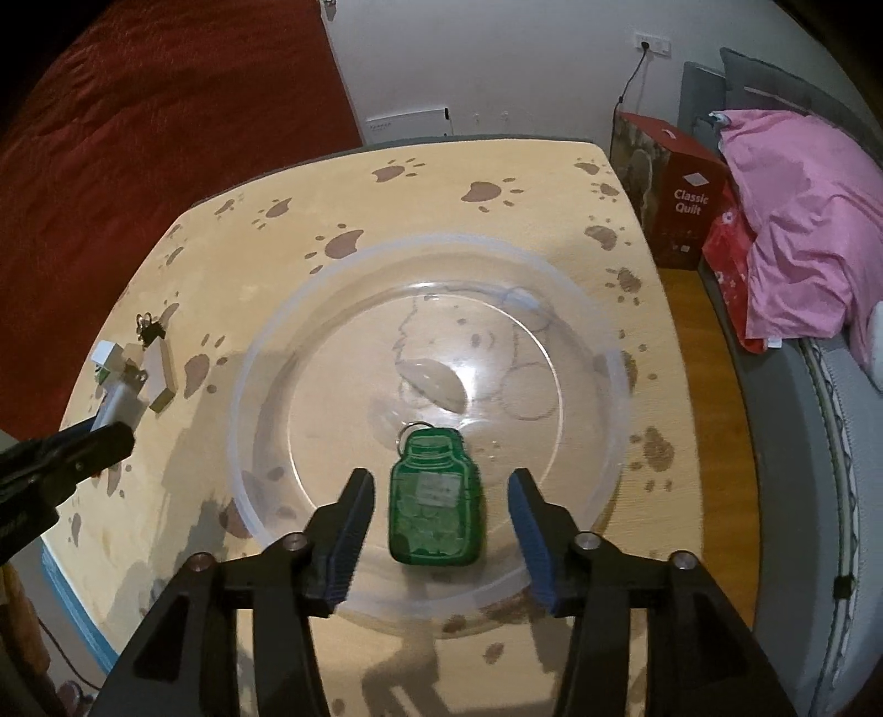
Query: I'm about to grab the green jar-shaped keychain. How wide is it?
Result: roughly 0.044 metres
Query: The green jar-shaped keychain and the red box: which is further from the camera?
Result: the red box
